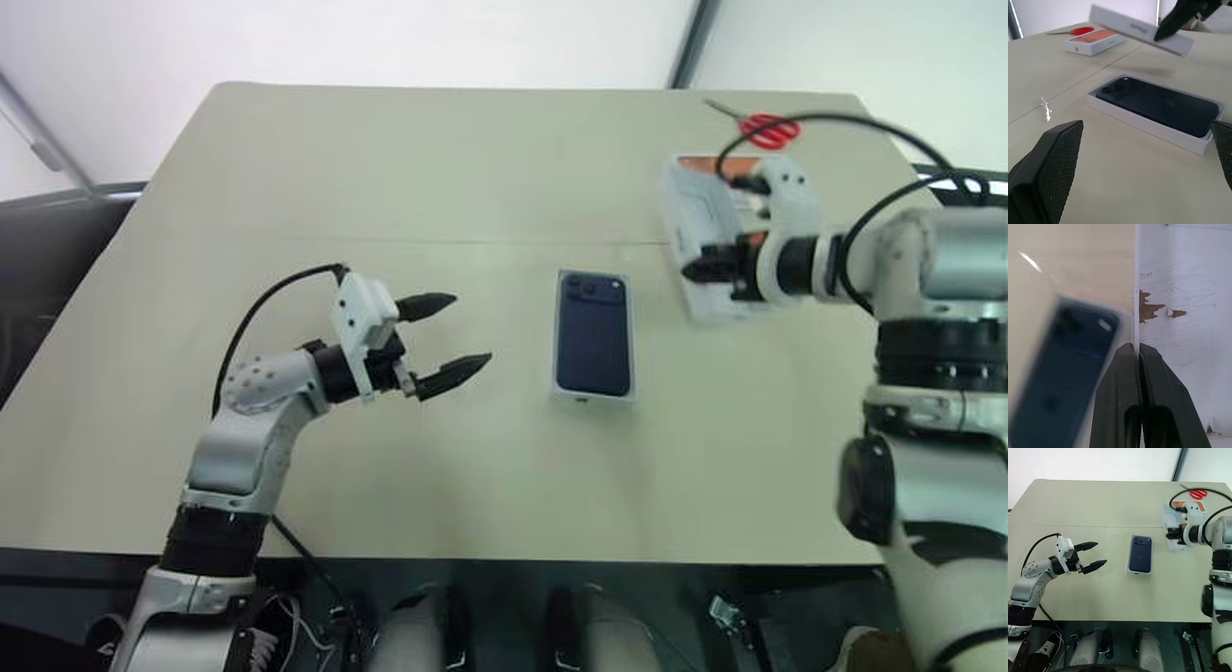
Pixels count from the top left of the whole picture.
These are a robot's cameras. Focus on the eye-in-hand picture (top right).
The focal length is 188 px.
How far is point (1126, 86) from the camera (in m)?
0.29
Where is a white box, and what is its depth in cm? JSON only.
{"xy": [1144, 123], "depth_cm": 22.8}
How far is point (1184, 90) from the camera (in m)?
0.32
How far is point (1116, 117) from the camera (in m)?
0.26
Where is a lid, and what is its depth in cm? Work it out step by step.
Pixel: (1141, 30)
Edge pixels: (1089, 13), (1190, 48)
Size in pixels = sqrt((1190 - 1089)**2 + (48 - 13)**2) = 107 px
Physical size ~ 16.9 cm
Depth = focal length * physical size / size in pixels = 188 * 16.9 / 107 = 29.7 cm
